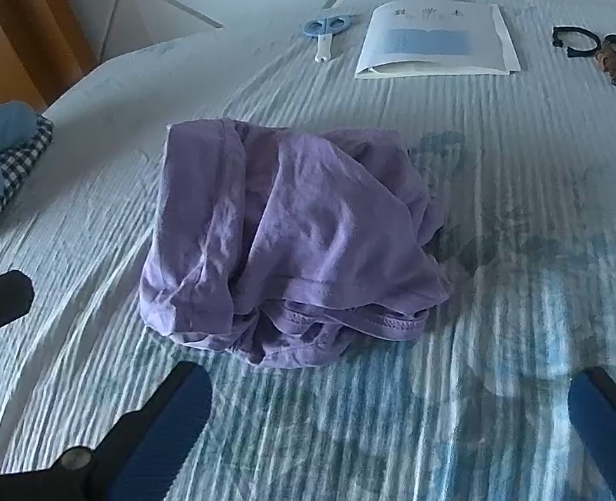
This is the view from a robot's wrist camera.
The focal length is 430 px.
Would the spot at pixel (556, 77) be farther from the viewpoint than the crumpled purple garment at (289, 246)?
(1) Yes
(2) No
(1)
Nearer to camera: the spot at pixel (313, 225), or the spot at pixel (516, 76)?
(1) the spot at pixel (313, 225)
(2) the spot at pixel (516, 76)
(1)
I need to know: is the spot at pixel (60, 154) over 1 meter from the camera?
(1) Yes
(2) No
(2)
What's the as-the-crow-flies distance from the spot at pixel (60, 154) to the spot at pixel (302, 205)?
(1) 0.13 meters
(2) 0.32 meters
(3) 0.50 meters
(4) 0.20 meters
(3)
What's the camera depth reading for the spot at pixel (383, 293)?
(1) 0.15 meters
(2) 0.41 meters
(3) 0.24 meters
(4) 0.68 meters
(3)
